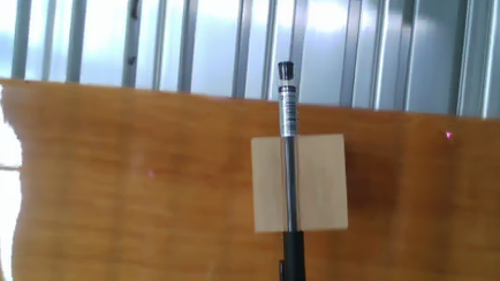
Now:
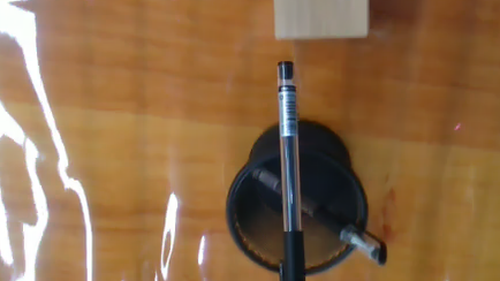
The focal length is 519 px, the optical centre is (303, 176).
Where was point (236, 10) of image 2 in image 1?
[217, 201]
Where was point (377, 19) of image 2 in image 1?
[357, 206]
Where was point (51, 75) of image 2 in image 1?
[22, 268]
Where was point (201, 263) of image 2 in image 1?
out of view
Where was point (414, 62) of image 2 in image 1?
[397, 248]
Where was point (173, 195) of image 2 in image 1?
out of view
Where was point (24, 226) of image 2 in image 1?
out of view
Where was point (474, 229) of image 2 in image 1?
out of view
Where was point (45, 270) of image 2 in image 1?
out of view
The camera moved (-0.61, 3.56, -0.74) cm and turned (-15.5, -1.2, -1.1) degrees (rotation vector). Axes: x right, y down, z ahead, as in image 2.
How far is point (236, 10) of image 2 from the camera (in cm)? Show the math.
Same point in image 1: (217, 201)
Lens distortion: small
Without the rotation = (217, 201) rotated by (15.5, 1.2, 1.1) degrees = (227, 57)
Disparity in y = 57 - 10 = 47 px
Pixels from centre = 57 - 176 = -119 px
Depth = (focal length · move down - pixels from centre · move ahead) / disparity = (519 · 3.56 - (-119) · (-0.74)) / 47 = (1847.64 - 88.06) / 47 = 1759.58 / 47 = 37.4 cm
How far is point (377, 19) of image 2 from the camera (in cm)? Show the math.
Same point in image 1: (357, 206)
Lens distortion: small
Without the rotation = (357, 206) rotated by (15.5, 1.2, 1.1) degrees = (370, 65)
Disparity in y = 65 - 19 = 46 px
Pixels from centre = 65 - 176 = -111 px
Depth = (focal length · move down - pixels from centre · move ahead) / disparity = (519 · 3.56 - (-111) · (-0.74)) / 46 = (1847.64 - 82.14) / 46 = 1765.5 / 46 = 38.4 cm
